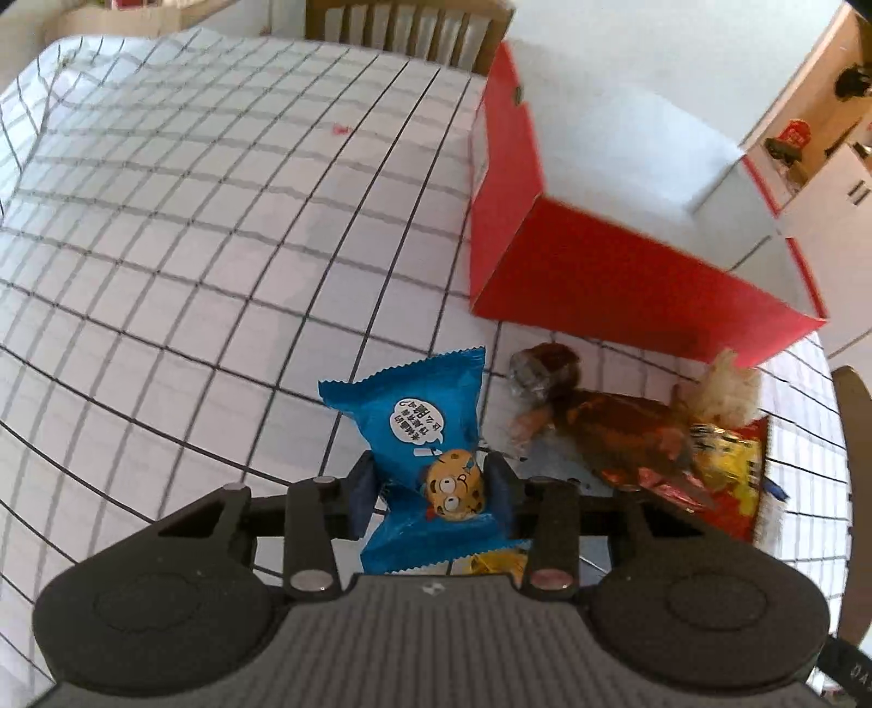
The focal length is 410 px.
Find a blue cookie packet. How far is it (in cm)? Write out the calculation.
Position in the image: (416, 416)
Edges: (400, 366), (444, 559)
Size in the image = sqrt((444 - 400)^2 + (559 - 366)^2) = 198 px
Real size: about 7.1 cm
Depth = focal length * real size / size in the image = 410 * 7.1 / 198 = 14.7 cm
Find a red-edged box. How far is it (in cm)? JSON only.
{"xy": [570, 242], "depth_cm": 17.9}
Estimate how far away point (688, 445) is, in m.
0.167
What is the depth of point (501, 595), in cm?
5.6
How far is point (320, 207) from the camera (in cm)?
26.7
